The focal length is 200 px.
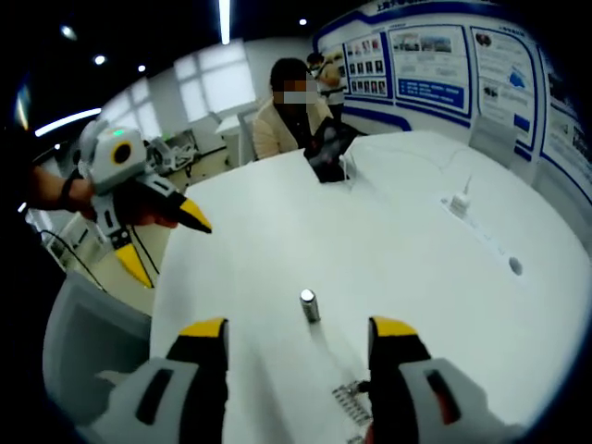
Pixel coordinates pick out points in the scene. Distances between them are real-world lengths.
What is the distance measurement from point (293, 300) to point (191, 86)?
4653 mm

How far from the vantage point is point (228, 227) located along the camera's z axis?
36.6cm

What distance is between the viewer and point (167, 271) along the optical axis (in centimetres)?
29.6

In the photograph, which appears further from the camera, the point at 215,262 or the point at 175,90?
the point at 175,90

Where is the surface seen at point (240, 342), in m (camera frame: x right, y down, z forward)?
(-0.068, 0.133, 0.193)

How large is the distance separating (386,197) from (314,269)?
0.715 ft

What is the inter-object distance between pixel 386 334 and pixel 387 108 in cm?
303.5

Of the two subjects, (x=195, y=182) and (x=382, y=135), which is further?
(x=195, y=182)

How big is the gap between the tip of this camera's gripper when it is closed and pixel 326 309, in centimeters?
9.8

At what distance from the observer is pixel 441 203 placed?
31.9cm

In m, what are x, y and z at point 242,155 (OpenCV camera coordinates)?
(-0.553, -0.725, 1.769)

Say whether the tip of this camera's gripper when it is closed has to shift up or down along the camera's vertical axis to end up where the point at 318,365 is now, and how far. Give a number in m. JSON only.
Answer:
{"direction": "down", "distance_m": 0.079}

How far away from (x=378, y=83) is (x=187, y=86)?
372.5cm

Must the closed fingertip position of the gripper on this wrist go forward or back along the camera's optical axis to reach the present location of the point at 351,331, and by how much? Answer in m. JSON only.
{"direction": "forward", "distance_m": 0.061}

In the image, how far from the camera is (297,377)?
0.156 metres

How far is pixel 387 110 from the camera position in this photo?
2212mm

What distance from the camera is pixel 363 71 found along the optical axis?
2156 millimetres

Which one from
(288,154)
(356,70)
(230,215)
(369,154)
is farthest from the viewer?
(356,70)

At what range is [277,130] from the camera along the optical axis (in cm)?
72.8

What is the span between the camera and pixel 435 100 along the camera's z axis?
4.542ft

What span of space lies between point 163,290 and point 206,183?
1.331ft

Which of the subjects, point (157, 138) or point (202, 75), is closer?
point (157, 138)

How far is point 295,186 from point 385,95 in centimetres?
272.6

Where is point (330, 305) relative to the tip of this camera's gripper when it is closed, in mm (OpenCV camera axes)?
(34, 29, 91)

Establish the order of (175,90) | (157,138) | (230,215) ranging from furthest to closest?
(175,90), (157,138), (230,215)

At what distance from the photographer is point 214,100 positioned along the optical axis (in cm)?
320.4

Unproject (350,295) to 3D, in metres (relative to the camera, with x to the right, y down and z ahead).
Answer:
(0.063, 0.081, 0.222)
